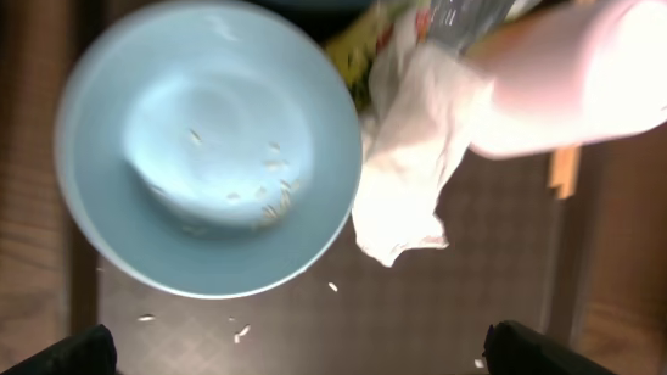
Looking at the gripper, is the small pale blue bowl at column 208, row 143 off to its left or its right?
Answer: left
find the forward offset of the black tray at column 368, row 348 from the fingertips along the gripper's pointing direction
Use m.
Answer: 0.103 meters
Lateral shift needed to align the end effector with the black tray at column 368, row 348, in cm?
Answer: 4.0 centimeters right
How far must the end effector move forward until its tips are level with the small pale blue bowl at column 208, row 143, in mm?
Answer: 124 millimeters
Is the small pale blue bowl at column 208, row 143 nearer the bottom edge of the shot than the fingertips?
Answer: no
